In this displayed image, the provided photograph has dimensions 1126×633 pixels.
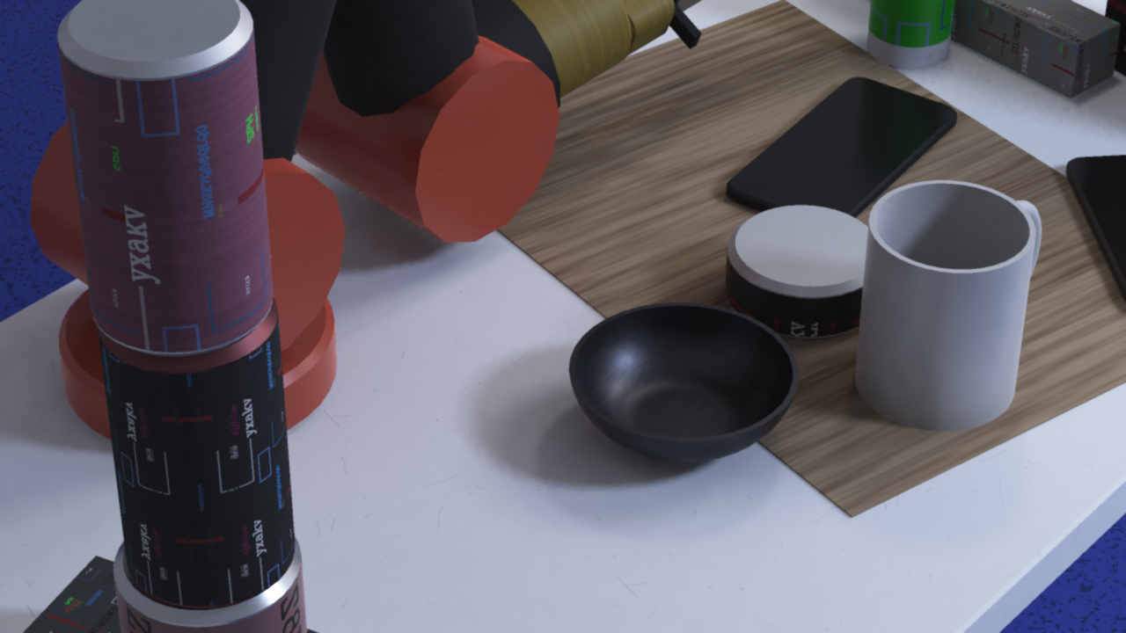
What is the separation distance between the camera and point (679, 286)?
1430 mm

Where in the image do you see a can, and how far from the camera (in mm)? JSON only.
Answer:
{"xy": [202, 468], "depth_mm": 960}

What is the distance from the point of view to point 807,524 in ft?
4.168

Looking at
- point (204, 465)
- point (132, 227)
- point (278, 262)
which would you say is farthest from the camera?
point (278, 262)

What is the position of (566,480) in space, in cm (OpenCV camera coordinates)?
(0.2, 8.1, 129.6)

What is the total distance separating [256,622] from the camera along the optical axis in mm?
1014

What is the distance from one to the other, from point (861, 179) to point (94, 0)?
0.692 m

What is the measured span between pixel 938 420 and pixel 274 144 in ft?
1.186

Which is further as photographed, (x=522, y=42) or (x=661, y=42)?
(x=661, y=42)

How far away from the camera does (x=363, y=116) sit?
4.568 ft

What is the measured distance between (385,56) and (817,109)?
32.5 cm

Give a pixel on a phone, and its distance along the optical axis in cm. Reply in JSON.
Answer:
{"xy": [844, 149], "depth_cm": 152.7}

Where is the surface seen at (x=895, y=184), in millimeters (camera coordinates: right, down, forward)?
(193, -77, 1513)

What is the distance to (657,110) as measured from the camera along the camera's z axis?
5.177 ft

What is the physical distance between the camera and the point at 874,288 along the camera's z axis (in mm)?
1306

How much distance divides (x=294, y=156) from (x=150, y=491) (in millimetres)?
587

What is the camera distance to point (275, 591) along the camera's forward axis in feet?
3.339

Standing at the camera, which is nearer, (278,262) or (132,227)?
(132,227)

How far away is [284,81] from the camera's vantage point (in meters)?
1.254
